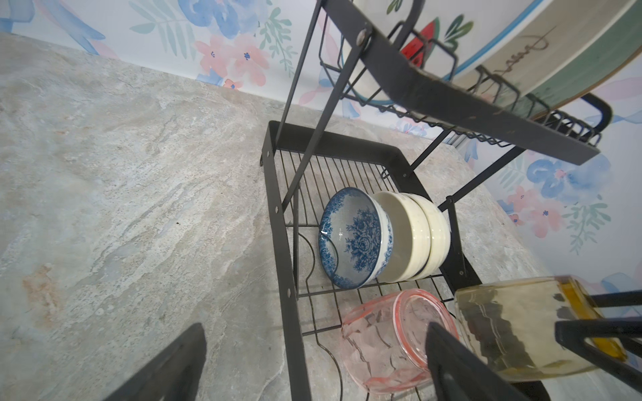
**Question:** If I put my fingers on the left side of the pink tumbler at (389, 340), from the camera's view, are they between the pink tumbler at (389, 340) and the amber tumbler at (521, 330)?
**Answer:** No

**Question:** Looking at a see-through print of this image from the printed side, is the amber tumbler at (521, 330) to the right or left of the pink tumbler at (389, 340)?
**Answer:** Right

